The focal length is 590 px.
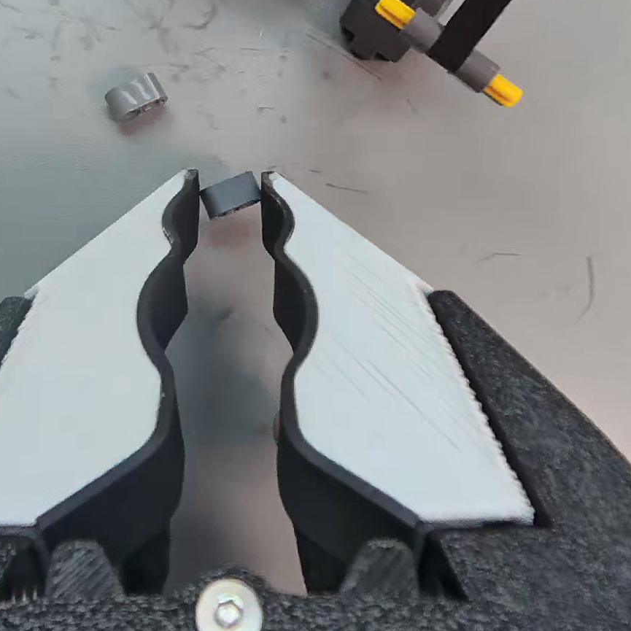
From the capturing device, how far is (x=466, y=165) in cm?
18.3

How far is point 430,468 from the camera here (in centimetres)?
7.4

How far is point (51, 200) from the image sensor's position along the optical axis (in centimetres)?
14.2

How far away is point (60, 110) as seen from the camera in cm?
14.5

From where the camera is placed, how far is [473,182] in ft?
0.601

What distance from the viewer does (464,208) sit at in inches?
7.14

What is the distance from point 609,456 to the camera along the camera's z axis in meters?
0.079
